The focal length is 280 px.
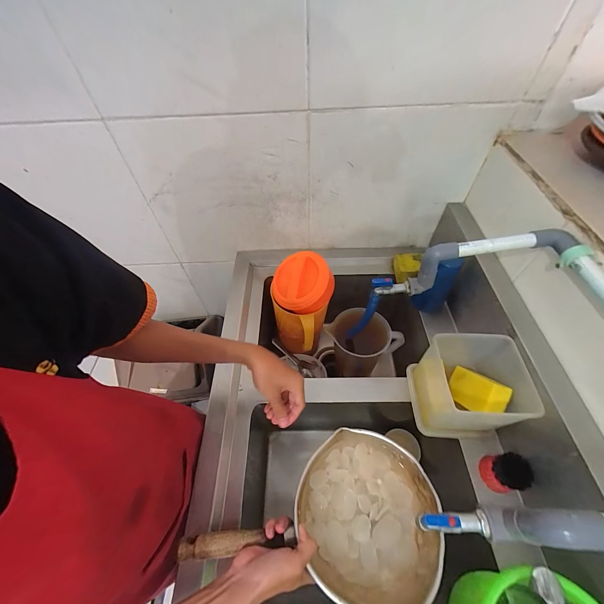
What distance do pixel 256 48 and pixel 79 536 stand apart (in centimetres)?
59.7

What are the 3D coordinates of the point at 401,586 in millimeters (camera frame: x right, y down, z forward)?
(133, 379, 370)

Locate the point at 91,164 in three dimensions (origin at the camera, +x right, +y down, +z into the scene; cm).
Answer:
(-44.4, -29.0, 58.7)

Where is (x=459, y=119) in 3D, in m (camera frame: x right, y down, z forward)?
(0.309, -0.357, 0.545)

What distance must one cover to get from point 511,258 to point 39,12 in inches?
33.66

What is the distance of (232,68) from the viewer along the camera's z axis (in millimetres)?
437

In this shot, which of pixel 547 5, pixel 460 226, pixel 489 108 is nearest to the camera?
pixel 547 5

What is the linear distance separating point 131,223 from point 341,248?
562 mm

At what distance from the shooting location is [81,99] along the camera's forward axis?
19.54 inches

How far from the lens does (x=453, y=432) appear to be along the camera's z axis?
1.700 feet

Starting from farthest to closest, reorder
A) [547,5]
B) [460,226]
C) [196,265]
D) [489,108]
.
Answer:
[196,265]
[460,226]
[489,108]
[547,5]

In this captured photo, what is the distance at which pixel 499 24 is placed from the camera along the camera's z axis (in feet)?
1.346

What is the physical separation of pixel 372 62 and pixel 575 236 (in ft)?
1.775

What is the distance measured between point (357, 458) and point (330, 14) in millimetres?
735

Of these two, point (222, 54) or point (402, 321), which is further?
point (402, 321)

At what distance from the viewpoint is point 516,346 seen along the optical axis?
0.480 m

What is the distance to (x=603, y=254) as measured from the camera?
371mm

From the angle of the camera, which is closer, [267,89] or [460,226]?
[267,89]

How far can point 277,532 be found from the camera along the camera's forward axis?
1.212 feet

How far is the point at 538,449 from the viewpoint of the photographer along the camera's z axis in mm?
453

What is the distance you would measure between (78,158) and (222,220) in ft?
1.016

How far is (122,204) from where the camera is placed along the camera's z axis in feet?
2.176

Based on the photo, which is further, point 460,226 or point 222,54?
point 460,226
